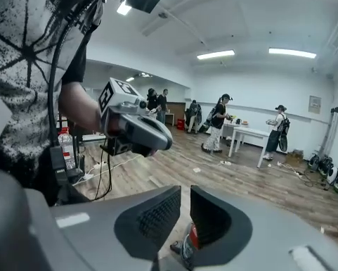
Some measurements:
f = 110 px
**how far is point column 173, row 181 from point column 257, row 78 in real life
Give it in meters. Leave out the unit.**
4.15

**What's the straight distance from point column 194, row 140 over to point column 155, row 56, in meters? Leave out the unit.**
3.03

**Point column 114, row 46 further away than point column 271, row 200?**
Yes

